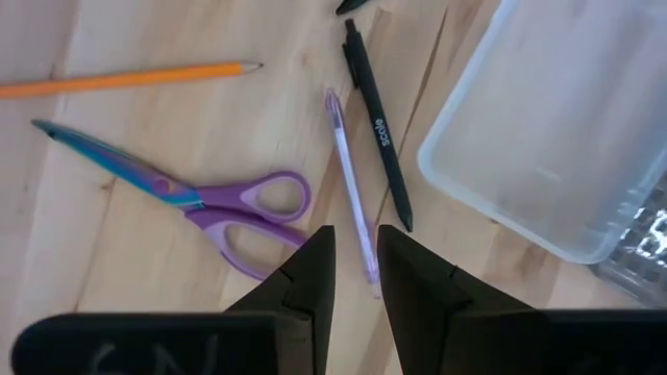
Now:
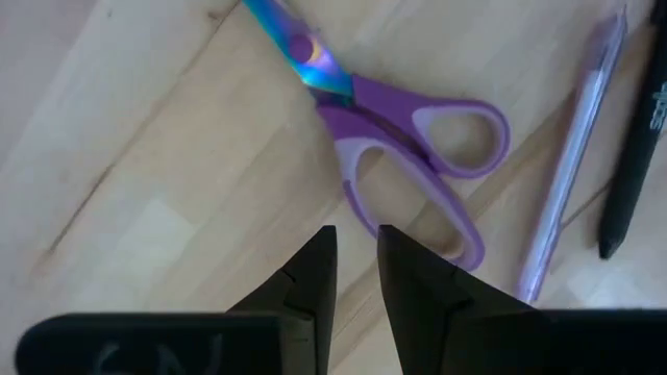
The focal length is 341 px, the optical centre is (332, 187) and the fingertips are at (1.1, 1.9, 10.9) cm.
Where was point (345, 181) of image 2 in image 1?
[220, 251]
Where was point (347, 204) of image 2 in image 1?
[229, 264]
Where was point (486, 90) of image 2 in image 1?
[284, 162]
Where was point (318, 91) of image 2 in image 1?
[182, 206]
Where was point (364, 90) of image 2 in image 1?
[205, 195]
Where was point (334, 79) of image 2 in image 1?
[188, 196]
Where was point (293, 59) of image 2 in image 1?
[158, 196]
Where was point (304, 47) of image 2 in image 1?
[163, 186]
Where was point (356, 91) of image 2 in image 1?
[201, 197]
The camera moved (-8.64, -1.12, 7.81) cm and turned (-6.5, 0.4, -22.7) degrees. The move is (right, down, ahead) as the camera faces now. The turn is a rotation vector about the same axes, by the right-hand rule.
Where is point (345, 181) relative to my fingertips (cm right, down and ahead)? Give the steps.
Match in image 1: (220, 251)
Lens distortion: small
Corrected for the turn = (220, 251) rotated by (6.5, -0.4, 22.7) degrees = (210, 165)
Disparity in x = 210 - 345 = -135 px
Pixels from centre = 210 - 332 = -122 px
Depth = (focal length * move right - pixels from centre * move ahead) / disparity = (341 * (-8.64) - (-122) * 7.81) / (-135) = (-2946.24 - (-952.82)) / (-135) = -1993.42 / (-135) = 14.8 cm
Right of the camera = (x - centre x) * depth / focal length = (345 - 332) * 14.8 / 341 = 0.6 cm
Down from the camera = (y - centre y) * depth / focal length = (181 - 187) * 14.8 / 341 = -0.3 cm
From the fingertips = (right, down, depth) - fingertips = (0.6, -0.3, 14.8) - (1.1, 1.9, 10.9) = (-0.5, -2.2, 3.9) cm
Between the fingers? no
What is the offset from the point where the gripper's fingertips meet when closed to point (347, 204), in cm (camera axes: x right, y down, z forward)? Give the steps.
Match in image 1: (229, 264)
Lens distortion: small
Corrected for the turn = (229, 264) rotated by (6.5, -0.4, 22.7) degrees = (214, 180)
Disparity in x = 214 - 347 = -133 px
Pixels from centre = 214 - 332 = -118 px
Depth = (focal length * move right - pixels from centre * move ahead) / disparity = (341 * (-8.64) - (-118) * 7.81) / (-133) = (-2946.24 - (-921.58)) / (-133) = -2024.66 / (-133) = 15.2 cm
Right of the camera = (x - centre x) * depth / focal length = (347 - 332) * 15.2 / 341 = 0.7 cm
Down from the camera = (y - centre y) * depth / focal length = (204 - 187) * 15.2 / 341 = 0.8 cm
From the fingertips = (right, down, depth) - fingertips = (0.7, 0.8, 15.2) - (1.1, 1.9, 10.9) = (-0.4, -1.1, 4.3) cm
Between the fingers? no
